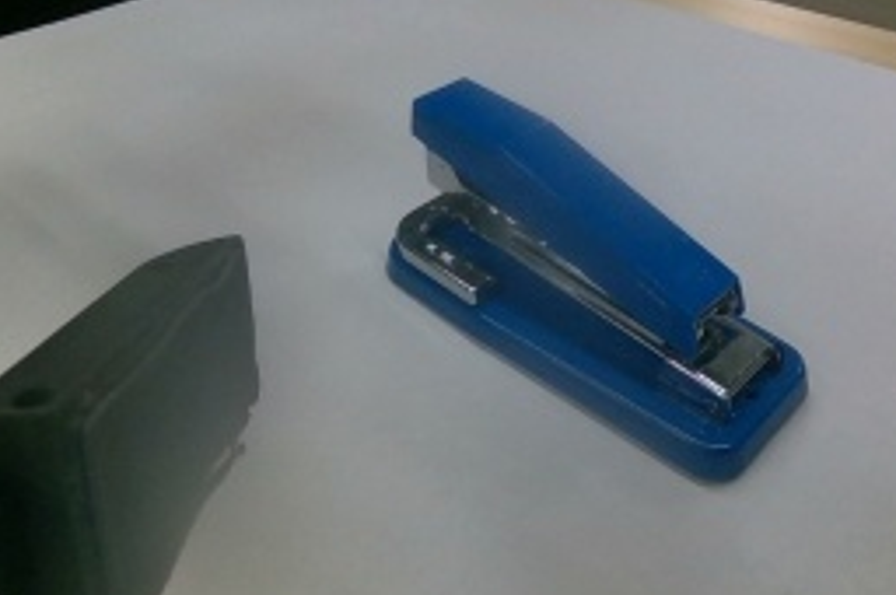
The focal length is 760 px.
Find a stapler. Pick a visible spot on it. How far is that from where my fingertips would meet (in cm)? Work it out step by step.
Where the fingertips would meet: pixel (573, 263), depth ≈ 11.2 cm
Stapler: pixel (544, 257), depth ≈ 22.3 cm
Ahead = object depth − fingertip depth = 22.3 − 11.2 = 11.1 cm
Right of the fingertips ≈ 0.0 cm
Down from the fingertips ≈ 0.5 cm
Distance = √(ahead² + right² + down²) = √(11.1² + 0.0² + 0.5²) = 11.1 cm
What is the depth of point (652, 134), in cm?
32.7
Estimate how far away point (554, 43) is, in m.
0.408
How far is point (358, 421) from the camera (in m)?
0.208
